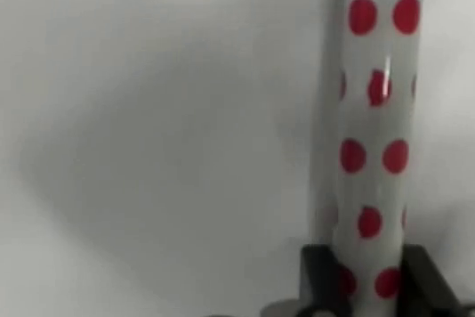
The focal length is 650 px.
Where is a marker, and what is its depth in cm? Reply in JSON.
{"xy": [381, 121], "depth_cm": 15.1}
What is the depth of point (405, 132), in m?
0.154
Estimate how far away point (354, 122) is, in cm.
15.3
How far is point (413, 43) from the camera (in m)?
0.149
